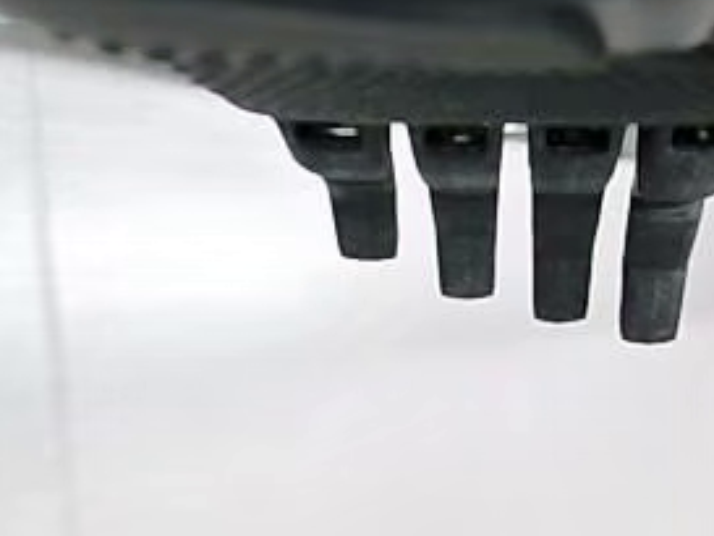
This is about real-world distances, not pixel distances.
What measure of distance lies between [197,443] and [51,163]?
0.812ft

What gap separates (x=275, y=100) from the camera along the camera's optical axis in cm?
8.7

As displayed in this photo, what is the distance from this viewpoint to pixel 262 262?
770 mm

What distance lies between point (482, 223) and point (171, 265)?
591 millimetres

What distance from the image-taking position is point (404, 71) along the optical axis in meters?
0.08

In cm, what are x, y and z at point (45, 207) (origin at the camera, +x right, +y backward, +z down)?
(-22.7, -66.0, -4.1)

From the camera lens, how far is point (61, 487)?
25.14 inches

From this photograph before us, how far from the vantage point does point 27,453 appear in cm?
62.9

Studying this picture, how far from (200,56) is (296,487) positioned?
73.5cm

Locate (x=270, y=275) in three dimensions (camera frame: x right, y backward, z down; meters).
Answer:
(-0.077, -0.775, 0.009)

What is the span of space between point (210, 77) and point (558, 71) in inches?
1.28

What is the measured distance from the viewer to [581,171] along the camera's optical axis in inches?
5.06

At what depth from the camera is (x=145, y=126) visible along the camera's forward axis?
717mm

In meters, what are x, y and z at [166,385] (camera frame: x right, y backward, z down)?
(-0.156, -0.698, 0.101)

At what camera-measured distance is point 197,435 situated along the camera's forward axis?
2.330 ft

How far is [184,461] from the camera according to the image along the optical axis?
0.70 m

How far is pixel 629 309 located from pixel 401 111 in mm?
91
